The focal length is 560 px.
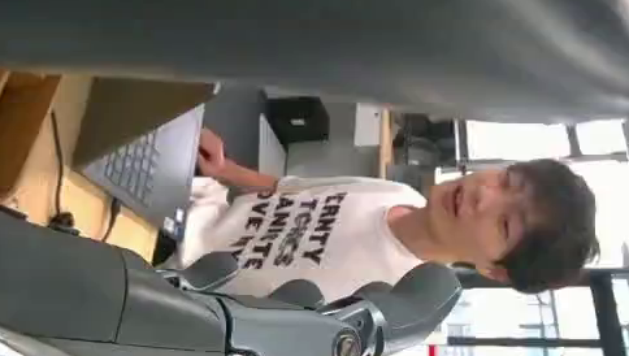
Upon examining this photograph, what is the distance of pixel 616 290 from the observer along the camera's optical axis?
442.5 centimetres

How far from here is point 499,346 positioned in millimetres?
4558

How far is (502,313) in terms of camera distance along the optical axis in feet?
15.295

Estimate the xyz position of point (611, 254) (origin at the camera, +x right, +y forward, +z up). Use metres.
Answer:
(2.271, 4.421, -0.577)

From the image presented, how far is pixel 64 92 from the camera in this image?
0.583 metres

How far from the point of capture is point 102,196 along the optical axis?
0.643m

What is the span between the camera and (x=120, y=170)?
657mm

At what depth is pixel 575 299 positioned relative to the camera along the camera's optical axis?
4.523 meters

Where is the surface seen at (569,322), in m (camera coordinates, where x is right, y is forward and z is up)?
(1.965, 4.469, -1.113)

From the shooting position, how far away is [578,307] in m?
4.492

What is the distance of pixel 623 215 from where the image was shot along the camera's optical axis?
172.09 inches
